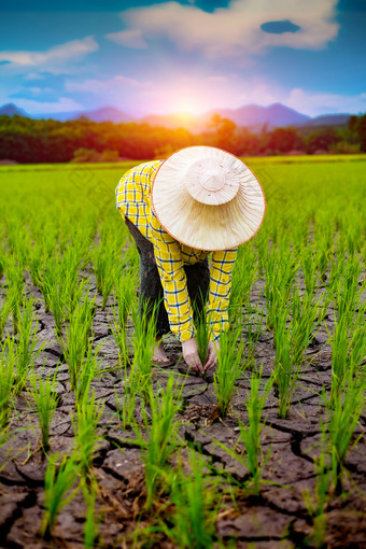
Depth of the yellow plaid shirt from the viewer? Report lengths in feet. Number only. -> 9.7
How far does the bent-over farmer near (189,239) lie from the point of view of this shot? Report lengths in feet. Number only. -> 8.9
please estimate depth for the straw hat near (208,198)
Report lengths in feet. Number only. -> 8.6
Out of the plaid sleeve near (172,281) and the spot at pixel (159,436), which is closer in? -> spot at pixel (159,436)
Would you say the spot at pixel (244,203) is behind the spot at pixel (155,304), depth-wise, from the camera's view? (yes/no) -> no
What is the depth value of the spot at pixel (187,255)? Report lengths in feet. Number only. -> 10.0
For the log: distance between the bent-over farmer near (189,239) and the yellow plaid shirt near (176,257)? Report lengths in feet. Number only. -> 0.9
